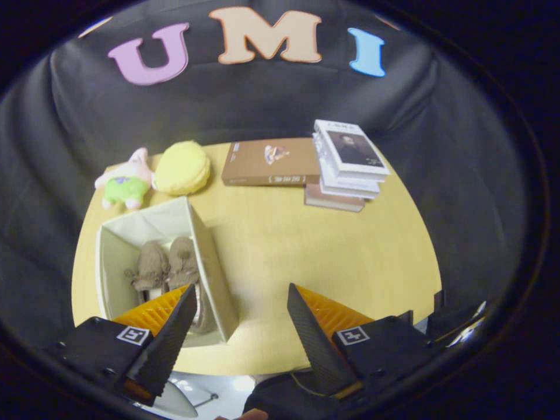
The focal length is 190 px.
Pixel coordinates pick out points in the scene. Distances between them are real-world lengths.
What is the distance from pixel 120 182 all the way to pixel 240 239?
39.5 cm

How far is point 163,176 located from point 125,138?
44.8cm

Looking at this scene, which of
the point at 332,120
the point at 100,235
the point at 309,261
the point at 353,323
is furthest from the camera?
the point at 332,120

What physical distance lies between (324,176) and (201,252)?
36.1 cm

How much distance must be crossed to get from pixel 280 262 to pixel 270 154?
34.1 cm

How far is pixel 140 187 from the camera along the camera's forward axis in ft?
1.411

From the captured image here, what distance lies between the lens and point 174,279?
31.2cm

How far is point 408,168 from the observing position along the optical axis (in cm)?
98.5

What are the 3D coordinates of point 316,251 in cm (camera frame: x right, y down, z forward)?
(8.7, 10.9, 43.1)

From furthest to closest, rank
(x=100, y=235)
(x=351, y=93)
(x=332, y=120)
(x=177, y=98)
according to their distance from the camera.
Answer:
(x=332, y=120) > (x=351, y=93) > (x=177, y=98) > (x=100, y=235)

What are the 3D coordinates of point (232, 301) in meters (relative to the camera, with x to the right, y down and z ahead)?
(-0.091, 0.216, 0.343)

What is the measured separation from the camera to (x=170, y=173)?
1.433 feet

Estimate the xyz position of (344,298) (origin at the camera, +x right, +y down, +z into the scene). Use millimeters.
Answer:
(149, 217, 360)

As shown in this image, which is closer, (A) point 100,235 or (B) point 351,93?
(A) point 100,235

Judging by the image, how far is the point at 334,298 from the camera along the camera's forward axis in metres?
0.361

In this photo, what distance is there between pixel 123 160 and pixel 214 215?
663 mm

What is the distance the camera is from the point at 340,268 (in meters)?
0.406

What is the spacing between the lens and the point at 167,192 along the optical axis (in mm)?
435

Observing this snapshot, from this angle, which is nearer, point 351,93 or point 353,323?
point 353,323

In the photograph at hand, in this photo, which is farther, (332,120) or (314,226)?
(332,120)

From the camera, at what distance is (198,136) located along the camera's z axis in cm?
70.6

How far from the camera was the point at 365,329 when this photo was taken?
0.072 m

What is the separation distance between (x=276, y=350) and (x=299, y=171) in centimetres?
47.7
